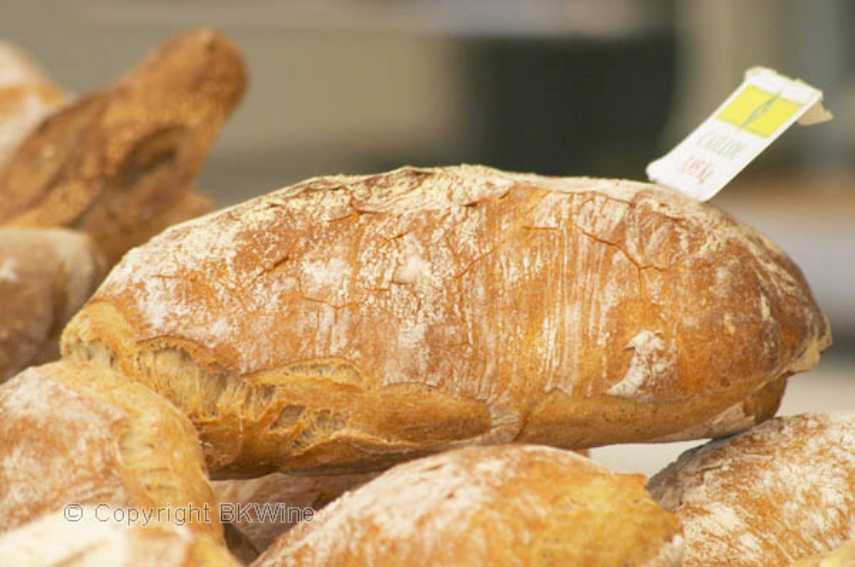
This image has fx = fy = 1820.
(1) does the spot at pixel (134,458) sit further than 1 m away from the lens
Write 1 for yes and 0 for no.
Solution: 0
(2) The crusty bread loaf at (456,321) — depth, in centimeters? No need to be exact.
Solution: 70 cm
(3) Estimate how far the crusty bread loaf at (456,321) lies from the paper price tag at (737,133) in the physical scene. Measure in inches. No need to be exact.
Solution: 6 in
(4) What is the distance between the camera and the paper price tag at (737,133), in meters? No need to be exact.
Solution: 0.77 m
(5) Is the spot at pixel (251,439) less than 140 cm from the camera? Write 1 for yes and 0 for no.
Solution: 1
